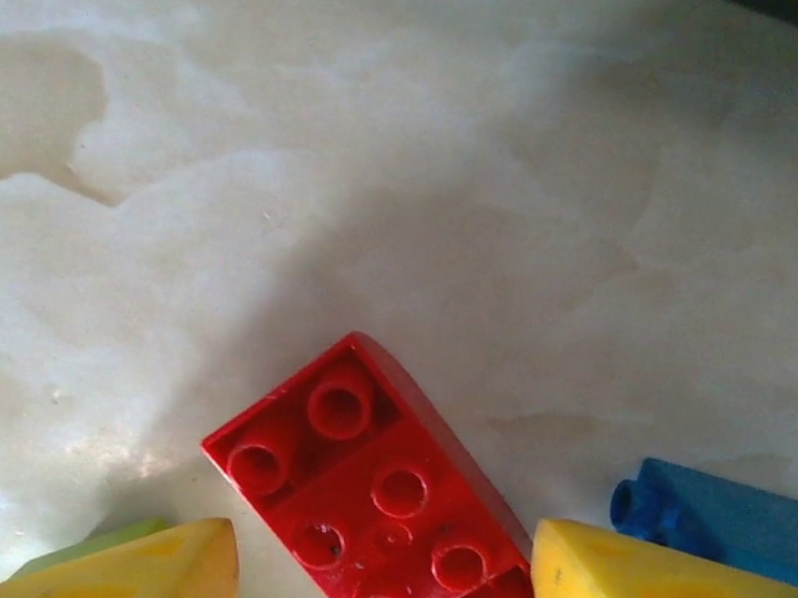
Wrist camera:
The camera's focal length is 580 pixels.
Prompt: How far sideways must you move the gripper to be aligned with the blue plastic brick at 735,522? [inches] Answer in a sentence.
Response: The sideways correction needed to align the end effector with the blue plastic brick at 735,522 is 2.2 inches to the right.

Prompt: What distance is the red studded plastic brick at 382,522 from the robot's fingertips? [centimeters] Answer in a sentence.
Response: From the end effector fingertips to the red studded plastic brick at 382,522 it is 0.4 centimeters.

